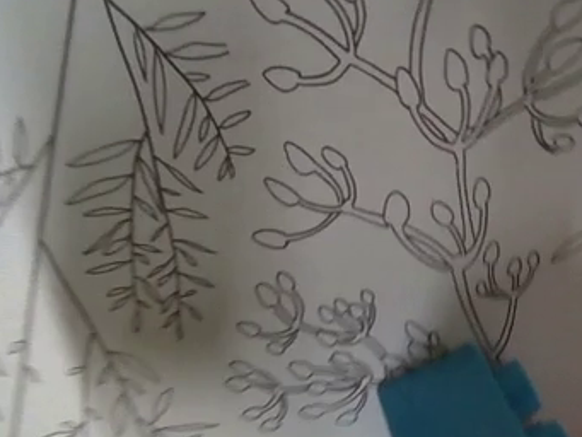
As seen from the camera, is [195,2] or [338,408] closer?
[195,2]

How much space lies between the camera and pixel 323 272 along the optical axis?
0.343ft

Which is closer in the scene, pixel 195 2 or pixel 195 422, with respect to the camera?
pixel 195 2

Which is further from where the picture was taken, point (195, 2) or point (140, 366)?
point (140, 366)

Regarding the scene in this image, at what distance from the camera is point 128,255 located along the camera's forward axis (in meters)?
0.101

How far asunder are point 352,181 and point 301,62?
0.019 meters

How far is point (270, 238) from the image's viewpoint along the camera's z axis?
102 millimetres

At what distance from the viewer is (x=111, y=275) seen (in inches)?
4.02

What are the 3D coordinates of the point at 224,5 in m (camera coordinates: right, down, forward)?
(-0.008, -0.027, 0.089)

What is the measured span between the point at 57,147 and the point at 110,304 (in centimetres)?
2.5

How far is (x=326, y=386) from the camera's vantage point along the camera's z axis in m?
0.113

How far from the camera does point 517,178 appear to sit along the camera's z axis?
10.1cm

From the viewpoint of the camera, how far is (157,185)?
0.097 meters

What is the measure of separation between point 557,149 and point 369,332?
42 millimetres

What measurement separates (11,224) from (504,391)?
0.268 feet

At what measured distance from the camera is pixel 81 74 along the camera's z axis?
91mm

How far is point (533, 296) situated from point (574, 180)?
0.021 m

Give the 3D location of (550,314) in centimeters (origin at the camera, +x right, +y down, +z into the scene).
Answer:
(4.5, 1.7, 11.1)

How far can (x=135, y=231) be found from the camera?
0.327ft

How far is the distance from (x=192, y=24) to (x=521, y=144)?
0.163 feet

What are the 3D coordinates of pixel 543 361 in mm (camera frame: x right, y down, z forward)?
(46, 26, 115)
